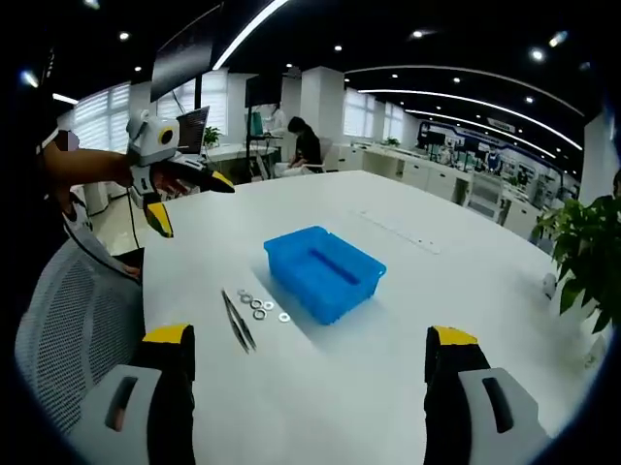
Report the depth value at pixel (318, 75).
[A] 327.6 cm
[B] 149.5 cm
A
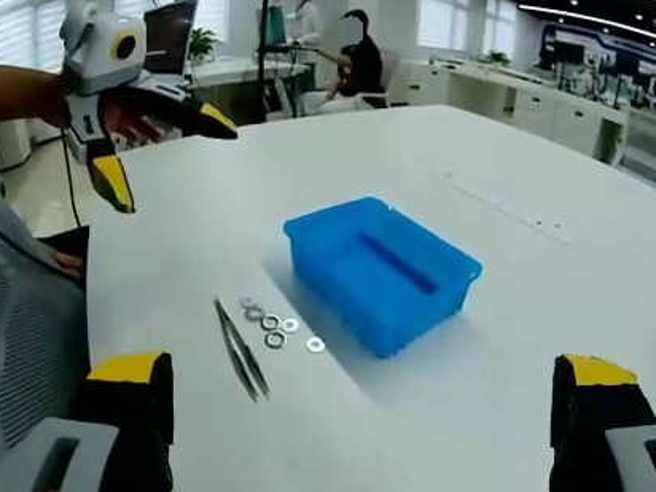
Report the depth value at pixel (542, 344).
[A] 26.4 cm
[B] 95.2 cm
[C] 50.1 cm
A
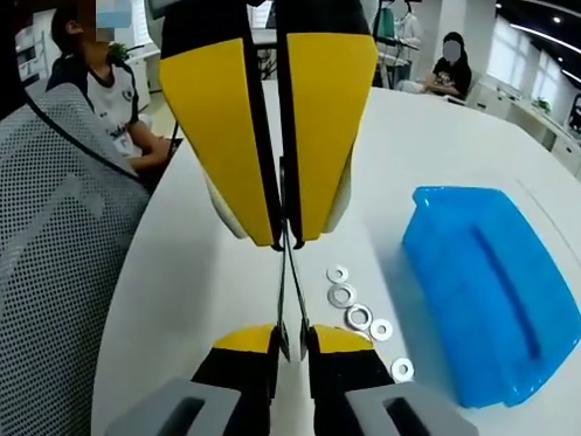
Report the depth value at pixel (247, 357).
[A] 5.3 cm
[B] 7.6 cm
B
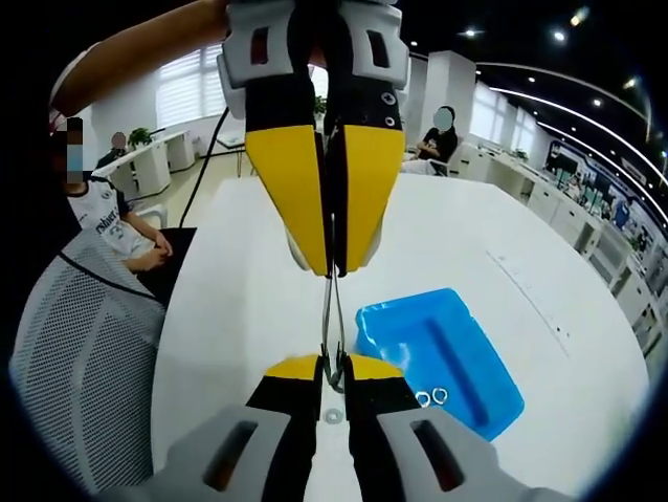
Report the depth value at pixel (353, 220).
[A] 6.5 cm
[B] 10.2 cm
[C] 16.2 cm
A
